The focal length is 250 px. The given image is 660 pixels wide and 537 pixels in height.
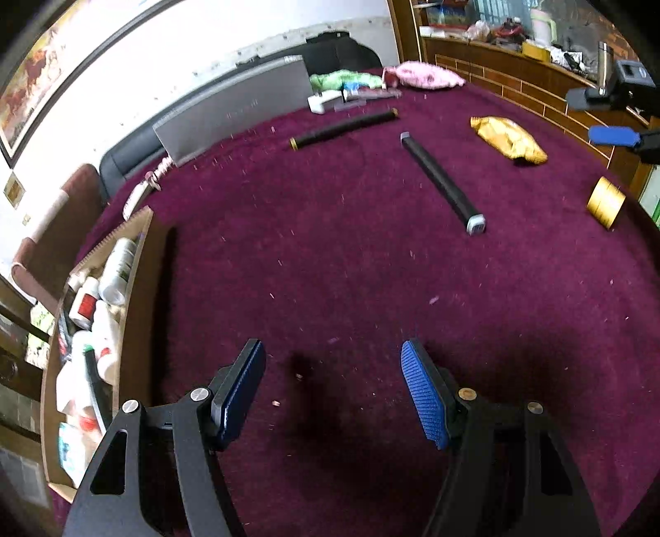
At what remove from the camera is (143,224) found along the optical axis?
22.5 centimetres

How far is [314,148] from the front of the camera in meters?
0.267

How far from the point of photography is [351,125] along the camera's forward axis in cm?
27.0

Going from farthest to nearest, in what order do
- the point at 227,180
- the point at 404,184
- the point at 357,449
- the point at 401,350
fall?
the point at 227,180, the point at 404,184, the point at 401,350, the point at 357,449

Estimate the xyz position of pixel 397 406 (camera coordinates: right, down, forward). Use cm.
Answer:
(3.2, 6.1, 10.9)

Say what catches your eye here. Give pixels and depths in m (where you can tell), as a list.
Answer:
- yellow snack bag [509,138]: 0.180 m
- white adapter [325,101]: 0.326 m
- silver cap [476,224]: 0.146 m
- long grey box [235,112]: 0.338 m
- cardboard box [135,313]: 0.152 m
- small gold packet [605,202]

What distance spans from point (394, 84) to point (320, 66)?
1081 millimetres

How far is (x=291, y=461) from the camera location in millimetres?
103

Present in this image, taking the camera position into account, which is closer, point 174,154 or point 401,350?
point 401,350

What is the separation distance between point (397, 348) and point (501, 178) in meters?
0.185

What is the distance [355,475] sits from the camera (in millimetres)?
93

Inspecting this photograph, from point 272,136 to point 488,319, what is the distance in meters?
0.357

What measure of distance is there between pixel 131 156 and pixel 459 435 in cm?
167.0

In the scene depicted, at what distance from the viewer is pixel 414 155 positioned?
20.8 centimetres

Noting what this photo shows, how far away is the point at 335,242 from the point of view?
17.7cm

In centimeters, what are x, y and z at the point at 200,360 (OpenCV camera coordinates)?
(-8.7, 5.4, 14.6)

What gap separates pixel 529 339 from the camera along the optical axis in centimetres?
10.7

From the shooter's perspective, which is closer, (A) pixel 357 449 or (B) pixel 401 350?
(A) pixel 357 449
